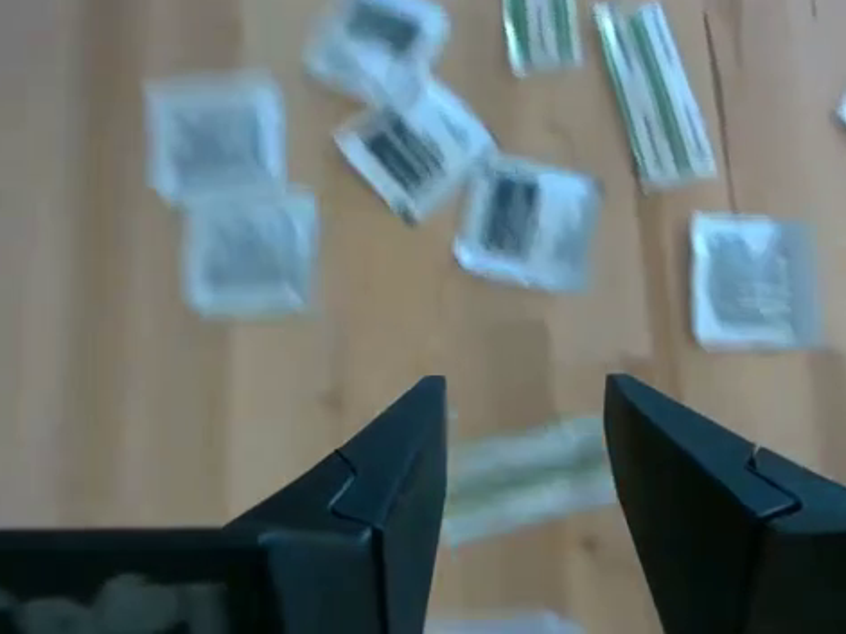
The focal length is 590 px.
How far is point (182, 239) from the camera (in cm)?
25.1
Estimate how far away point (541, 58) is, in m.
0.273
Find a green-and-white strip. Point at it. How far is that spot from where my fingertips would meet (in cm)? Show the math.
Where the fingertips would meet: at (540, 406), depth ≈ 10.9 cm
Green-and-white strip: at (672, 149), depth ≈ 26.5 cm
Forward = object depth − fingertip depth = 26.5 − 10.9 = 15.6 cm
Right of the fingertips ≈ 7.5 cm
Down from the fingertips ≈ -8.9 cm
Total distance = √(forward² + right² + down²) = √(15.6² + 7.5² + (-8.9)²) = 19.5 cm
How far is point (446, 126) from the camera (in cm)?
26.3
